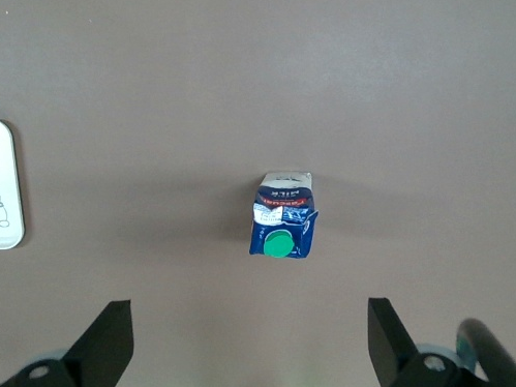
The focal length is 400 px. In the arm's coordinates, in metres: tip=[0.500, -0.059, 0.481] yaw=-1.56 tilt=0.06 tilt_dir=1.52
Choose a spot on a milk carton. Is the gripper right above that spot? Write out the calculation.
Milk carton: pixel (284, 209)
Where the gripper would land: (285, 163)
Error right in the image ≈ 0.005 m
Error up in the image ≈ -0.028 m
Image right, in the arm's axes = (cos(yaw), sin(yaw)) = (cos(-1.56), sin(-1.56)) = (0.011, -1.000)
Image up, in the arm's axes = (-sin(yaw), cos(yaw)) = (1.000, 0.011)
Move = error right * image right + error up * image up = 0.005 * (0.011, -1.000) + (-0.028) * (1.000, 0.011) = (-0.028, -0.005) m
Target = tip + move = (0.500, -0.059) + (-0.028, -0.005) = (0.472, -0.064) m
Length of the move = sqrt((-0.028)^2 + (-0.005)^2) = 0.028 m
Lined up (within 0.02 m)? 0.028 >= 0.02, so no
